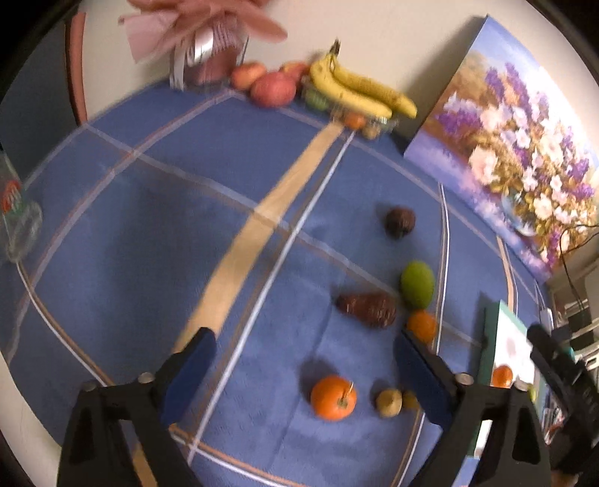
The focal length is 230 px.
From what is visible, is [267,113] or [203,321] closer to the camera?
[203,321]

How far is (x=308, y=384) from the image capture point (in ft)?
0.54

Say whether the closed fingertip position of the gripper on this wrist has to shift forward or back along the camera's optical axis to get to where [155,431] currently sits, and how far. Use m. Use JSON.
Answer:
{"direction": "back", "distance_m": 0.092}

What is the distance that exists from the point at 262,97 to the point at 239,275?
0.29m

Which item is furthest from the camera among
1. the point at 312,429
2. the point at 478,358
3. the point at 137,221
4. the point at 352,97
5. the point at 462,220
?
the point at 462,220

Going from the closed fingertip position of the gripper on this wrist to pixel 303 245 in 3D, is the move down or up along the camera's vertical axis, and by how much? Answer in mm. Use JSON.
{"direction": "up", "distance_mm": 51}

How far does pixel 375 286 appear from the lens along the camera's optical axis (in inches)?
8.69

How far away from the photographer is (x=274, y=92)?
0.28 meters

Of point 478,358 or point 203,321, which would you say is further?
point 478,358

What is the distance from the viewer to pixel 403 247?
0.26 m

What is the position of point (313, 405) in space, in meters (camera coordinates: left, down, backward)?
(-0.007, 0.103, -0.145)

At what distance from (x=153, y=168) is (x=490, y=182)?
1.825 feet

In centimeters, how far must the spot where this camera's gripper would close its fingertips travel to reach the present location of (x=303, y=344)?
5.5

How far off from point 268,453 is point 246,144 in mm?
325

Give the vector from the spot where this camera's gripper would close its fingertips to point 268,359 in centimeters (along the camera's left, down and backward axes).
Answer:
(2.6, 3.9, -3.3)

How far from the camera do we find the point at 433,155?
0.34m

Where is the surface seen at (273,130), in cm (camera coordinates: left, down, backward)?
(4.2, -18.9, -28.6)

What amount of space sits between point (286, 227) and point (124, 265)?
0.520 ft

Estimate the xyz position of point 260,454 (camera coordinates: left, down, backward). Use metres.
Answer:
(0.032, 0.143, -0.126)

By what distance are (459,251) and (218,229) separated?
331 mm

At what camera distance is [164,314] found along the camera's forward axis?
0.15m

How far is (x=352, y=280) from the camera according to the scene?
0.709 ft

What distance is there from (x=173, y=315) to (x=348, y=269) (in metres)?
0.16

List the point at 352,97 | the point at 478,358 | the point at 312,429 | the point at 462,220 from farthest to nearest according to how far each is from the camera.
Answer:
1. the point at 462,220
2. the point at 352,97
3. the point at 478,358
4. the point at 312,429

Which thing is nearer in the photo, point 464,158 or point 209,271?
point 209,271

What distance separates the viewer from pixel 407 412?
0.561 ft

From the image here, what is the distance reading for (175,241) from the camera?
0.591 ft
